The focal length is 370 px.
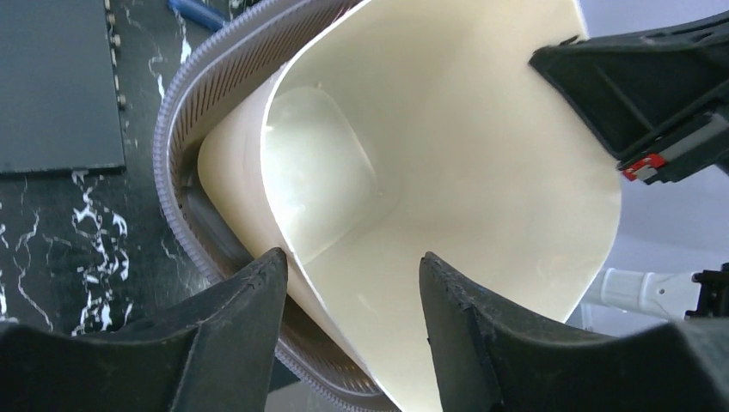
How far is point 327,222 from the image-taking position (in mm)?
365

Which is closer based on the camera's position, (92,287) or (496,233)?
(496,233)

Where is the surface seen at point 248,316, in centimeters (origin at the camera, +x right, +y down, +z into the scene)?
(-2.8, 2.7, 9.5)

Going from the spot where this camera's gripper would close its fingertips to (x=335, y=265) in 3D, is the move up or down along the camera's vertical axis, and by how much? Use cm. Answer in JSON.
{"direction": "down", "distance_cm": 3.3}

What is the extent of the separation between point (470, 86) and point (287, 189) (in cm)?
17.8

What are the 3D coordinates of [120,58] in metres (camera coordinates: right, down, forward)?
(-0.286, -0.182, 0.443)

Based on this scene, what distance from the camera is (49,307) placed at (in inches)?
16.17

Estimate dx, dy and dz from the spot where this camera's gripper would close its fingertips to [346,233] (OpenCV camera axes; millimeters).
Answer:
(-10, 7, 225)

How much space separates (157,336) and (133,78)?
0.492m

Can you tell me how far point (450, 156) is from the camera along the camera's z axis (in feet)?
1.062

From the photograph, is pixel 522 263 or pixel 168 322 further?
pixel 522 263

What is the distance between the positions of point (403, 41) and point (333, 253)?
7.62 inches

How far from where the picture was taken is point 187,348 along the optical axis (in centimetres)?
6.2

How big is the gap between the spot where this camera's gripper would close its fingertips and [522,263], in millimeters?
180

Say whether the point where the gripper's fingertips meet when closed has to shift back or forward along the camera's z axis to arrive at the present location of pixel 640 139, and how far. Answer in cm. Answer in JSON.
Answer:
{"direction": "forward", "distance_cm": 5.1}

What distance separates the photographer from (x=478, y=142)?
0.983ft

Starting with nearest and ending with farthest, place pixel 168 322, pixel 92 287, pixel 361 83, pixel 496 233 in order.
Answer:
1. pixel 168 322
2. pixel 496 233
3. pixel 361 83
4. pixel 92 287

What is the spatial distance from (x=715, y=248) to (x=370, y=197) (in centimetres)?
67.5

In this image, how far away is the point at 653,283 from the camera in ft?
1.514

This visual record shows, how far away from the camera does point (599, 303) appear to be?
51.9 cm

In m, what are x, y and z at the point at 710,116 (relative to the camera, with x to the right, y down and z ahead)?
(0.164, -0.044, 0.171)

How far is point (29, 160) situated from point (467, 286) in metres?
0.455

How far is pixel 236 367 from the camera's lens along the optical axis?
87 mm

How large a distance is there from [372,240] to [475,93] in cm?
16.2

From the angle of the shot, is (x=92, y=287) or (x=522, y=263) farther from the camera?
(x=92, y=287)

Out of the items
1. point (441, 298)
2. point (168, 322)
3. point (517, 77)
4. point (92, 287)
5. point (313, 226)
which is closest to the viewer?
point (168, 322)

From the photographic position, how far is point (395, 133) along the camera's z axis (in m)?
0.349
